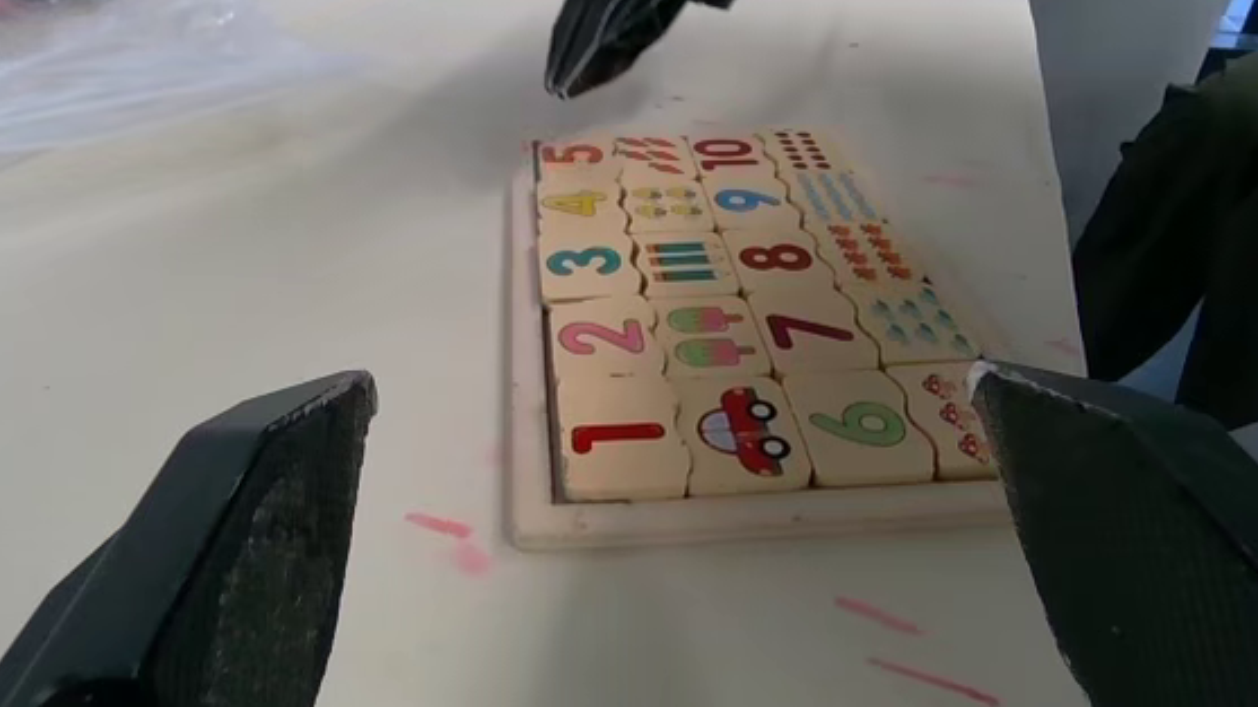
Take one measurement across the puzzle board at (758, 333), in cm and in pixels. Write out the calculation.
True size ≈ 12.8 cm
Edge pixels: (511, 346), (975, 322)
Size in pixels = √((975 - 511)² + (346 - 322)²) = 465 px
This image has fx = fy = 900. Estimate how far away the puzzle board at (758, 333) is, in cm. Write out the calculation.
Depth = focal length · true size / size in pixels = 900 · 12.8 / 465 = 24.8 cm
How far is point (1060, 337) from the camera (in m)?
0.246
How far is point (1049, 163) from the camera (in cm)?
33.8
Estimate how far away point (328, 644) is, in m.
0.086
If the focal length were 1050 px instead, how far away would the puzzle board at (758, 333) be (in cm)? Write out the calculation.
Depth = focal length · true size / size in pixels = 1050 · 12.8 / 465 = 28.9 cm
